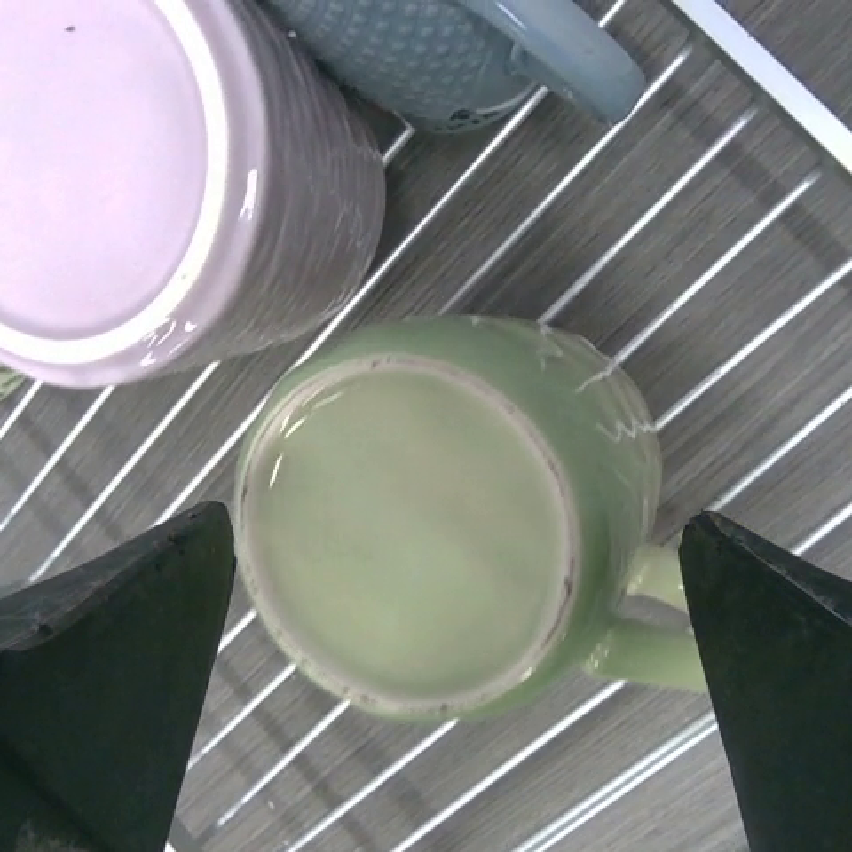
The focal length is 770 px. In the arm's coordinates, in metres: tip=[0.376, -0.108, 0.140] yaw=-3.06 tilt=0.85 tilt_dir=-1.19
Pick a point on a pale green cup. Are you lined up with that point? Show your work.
Pale green cup: pixel (444, 497)
Where the gripper would land if lowered straight down: (454, 528)
Gap right in the image: about 0.000 m
Gap up in the image: about 0.007 m
Image right, in the arm's axes = (cos(yaw), sin(yaw)) = (cos(-3.06), sin(-3.06)) = (-0.997, -0.082)
Image up, in the arm's axes = (-sin(yaw), cos(yaw)) = (0.082, -0.997)
Move = gap right * image right + gap up * image up = 0.000 * (-0.997, -0.082) + 0.007 * (0.082, -0.997) = (0.001, -0.007) m
Target = tip + move = (0.376, -0.108) + (0.001, -0.007) = (0.377, -0.115) m
Distance to move = sqrt(0.001^2 + (-0.007)^2) = 0.007 m
Lined up (within 0.02 m)? 0.007 < 0.02, so yes
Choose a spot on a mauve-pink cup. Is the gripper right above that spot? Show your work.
Mauve-pink cup: pixel (121, 151)
Where the gripper would land if lowered straight down: (454, 528)
Gap right in the image: about -0.073 m
Gap up in the image: about 0.077 m
Image right, in the arm's axes = (cos(yaw), sin(yaw)) = (cos(-3.06), sin(-3.06)) = (-0.997, -0.082)
Image up, in the arm's axes = (-sin(yaw), cos(yaw)) = (0.082, -0.997)
Move = gap right * image right + gap up * image up = -0.073 * (-0.997, -0.082) + 0.077 * (0.082, -0.997) = (0.079, -0.071) m
Target = tip + move = (0.376, -0.108) + (0.079, -0.071) = (0.455, -0.179) m
Distance to move = sqrt(0.079^2 + (-0.071)^2) = 0.106 m
Lined up (within 0.02 m)? 0.106 >= 0.02, so no
